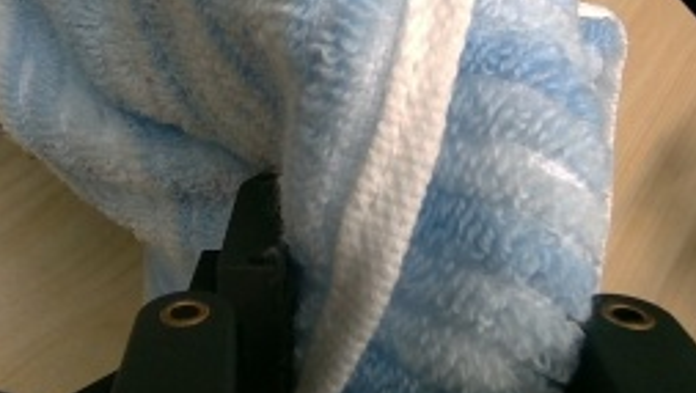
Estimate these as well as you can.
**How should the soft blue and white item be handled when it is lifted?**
It should be gripped firmly through a thick fold so that it does not slip, and lifted slowly to avoid snagging its loops.

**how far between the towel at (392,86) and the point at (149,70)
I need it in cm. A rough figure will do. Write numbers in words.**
Four centimetres.

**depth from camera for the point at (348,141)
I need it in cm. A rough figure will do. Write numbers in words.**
Seven centimetres.

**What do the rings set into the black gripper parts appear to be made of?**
They appear to be made of a brass-coloured metal.

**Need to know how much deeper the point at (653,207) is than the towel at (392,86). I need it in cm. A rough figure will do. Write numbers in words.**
Twenty-one centimetres.

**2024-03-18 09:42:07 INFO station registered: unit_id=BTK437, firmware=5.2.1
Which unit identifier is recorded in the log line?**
BTK437

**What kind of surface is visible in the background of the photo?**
A light brown, wood-like surface.

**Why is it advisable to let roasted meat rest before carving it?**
Resting allows the juices to redistribute, so that less liquid is lost when the meat is carved.

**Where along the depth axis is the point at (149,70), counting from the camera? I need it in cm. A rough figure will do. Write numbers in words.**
Nine centimetres.

